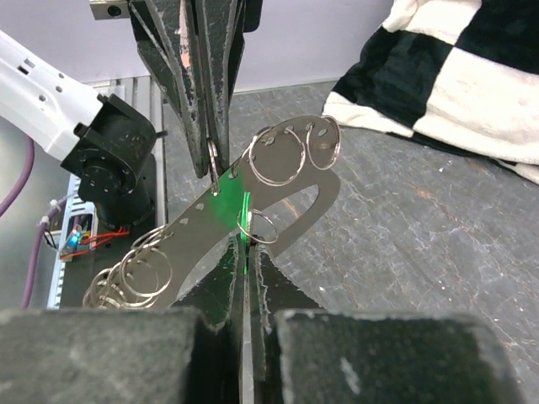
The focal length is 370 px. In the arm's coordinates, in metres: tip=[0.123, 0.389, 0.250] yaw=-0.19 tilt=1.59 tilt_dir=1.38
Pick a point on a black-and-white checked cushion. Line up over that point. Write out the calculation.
Black-and-white checked cushion: at (477, 79)
Going straight down, the gripper lands at: (247, 244)
Offset right in the picture ~ 0.283 m
Offset up in the picture ~ 0.326 m
Picture right, in the arm's axes = (cos(yaw), sin(yaw)) = (cos(-0.19), sin(-0.19)) = (0.982, -0.189)
Picture up, in the arm's axes = (-sin(yaw), cos(yaw)) = (0.189, 0.982)
Move = offset right * picture right + offset up * picture up = 0.283 * (0.982, -0.189) + 0.326 * (0.189, 0.982) = (0.340, 0.267) m
Goal = tip + move = (0.123, 0.389) + (0.340, 0.267) = (0.463, 0.656) m
Length of the move = sqrt(0.340**2 + 0.267**2) = 0.432 m
Lined up before moving (within 0.02 m)? 0.432 >= 0.02, so no
